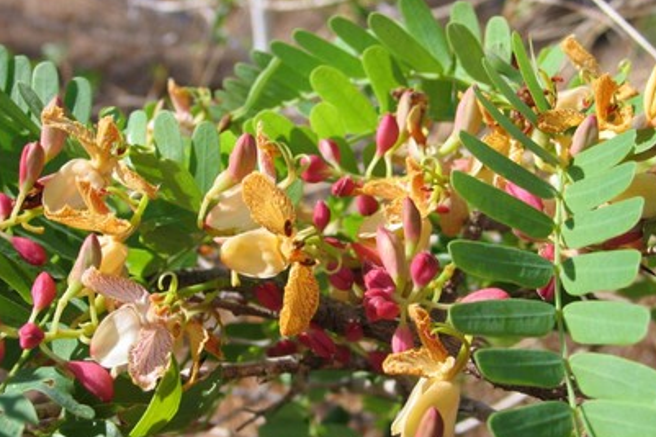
Q: Please tell me the depth of the point at x=432, y=377 as seen from the camera. I need it in cm. Roughly is fine. Answer in JSON.
A: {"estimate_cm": 27}
Q: Tell me the distance from the viewpoint to the yellow flower at pixel x=274, y=251. I need it in cm. Roughly is fine. Answer in JSON.
A: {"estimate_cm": 28}
Q: What distance separates the flower petal at pixel x=116, y=336 from the camera? I need it in cm. Roughly is fine. Answer in JSON.
A: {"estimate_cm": 27}
Q: Distance of the cream-colored flower at pixel x=429, y=383 from the lens? I need it in cm. Roughly is fine. Answer in JSON.
A: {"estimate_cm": 27}
Q: Need depth of the green leaflet at pixel x=503, y=318 from the camera. I need it in cm. Roughly is fine. Answer in JSON.
A: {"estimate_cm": 25}
Q: the sunlit leaf at pixel x=501, y=262 further from lens than the point at x=388, y=131
Answer in JSON.
A: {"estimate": false}
Q: What's the 3D distance the sunlit leaf at pixel x=501, y=262 to the yellow flower at pixel x=274, y=251? I need it in cm. Roughly is fine. Answer in JSON.
A: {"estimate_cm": 4}
Q: From the camera, how far is the point at x=550, y=197? I need it in cm. Roughly is fine. Answer in JSON.
A: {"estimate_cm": 28}
